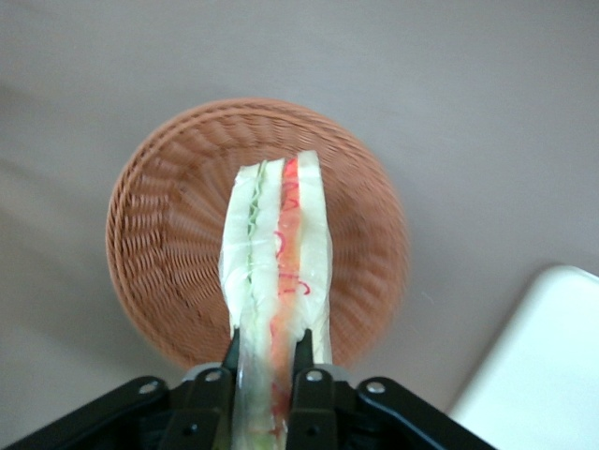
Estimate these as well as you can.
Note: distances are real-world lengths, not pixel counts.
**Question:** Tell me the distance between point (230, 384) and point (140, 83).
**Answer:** 35.2 centimetres

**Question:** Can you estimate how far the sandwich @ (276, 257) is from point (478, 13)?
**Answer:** 33.2 centimetres

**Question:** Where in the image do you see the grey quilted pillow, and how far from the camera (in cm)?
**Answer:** I can't find the grey quilted pillow in this picture.

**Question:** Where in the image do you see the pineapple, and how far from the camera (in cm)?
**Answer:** The camera can't see the pineapple from here.

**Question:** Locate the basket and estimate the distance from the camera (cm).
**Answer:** (159, 234), 38.1 centimetres

